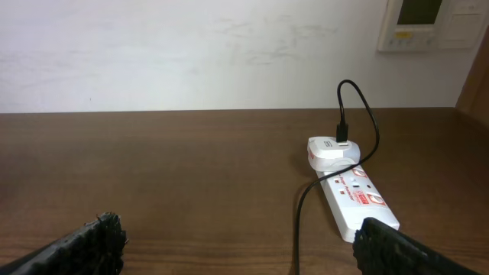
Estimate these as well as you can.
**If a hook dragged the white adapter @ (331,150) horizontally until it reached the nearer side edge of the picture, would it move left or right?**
Right

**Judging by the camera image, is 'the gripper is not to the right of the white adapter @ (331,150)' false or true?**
True

